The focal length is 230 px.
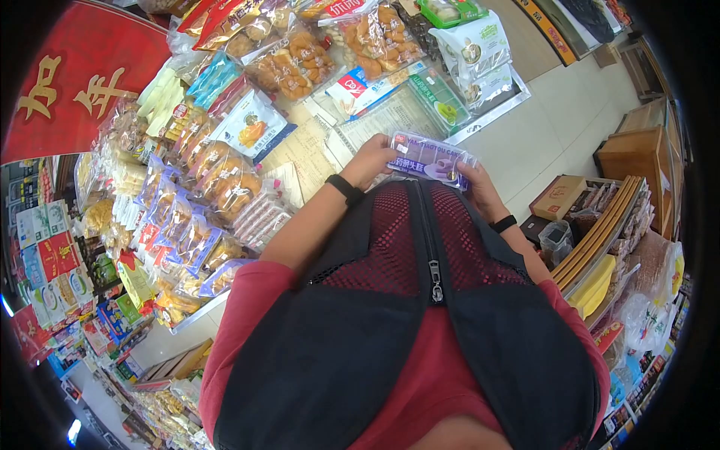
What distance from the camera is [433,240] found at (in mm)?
224

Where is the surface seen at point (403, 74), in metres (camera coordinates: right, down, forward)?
(0.131, -0.338, 0.445)

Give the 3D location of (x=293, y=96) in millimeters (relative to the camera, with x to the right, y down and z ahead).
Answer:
(-134, -311, 504)

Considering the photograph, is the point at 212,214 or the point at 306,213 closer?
the point at 306,213

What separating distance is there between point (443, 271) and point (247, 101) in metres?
0.498

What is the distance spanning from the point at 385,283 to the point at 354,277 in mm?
31

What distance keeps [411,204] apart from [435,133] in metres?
0.335

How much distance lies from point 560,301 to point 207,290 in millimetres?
767

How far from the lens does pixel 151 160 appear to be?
1.498 feet

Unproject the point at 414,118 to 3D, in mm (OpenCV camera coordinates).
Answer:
(168, -254, 511)

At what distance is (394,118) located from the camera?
0.519 meters

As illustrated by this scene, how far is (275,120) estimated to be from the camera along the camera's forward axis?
50.5 cm

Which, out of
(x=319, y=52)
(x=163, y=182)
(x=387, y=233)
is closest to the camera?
(x=387, y=233)

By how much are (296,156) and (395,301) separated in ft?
1.587

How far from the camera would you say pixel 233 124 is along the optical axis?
0.452 meters

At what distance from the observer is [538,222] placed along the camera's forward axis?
1.072 metres

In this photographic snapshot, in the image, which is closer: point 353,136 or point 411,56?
point 411,56

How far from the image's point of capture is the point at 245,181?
0.546 meters

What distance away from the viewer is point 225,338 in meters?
0.197

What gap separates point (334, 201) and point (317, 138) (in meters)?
0.256

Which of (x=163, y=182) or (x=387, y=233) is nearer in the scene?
(x=387, y=233)

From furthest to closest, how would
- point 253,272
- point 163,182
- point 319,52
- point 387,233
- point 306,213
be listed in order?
point 163,182
point 319,52
point 306,213
point 253,272
point 387,233

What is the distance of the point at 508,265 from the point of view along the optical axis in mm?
198
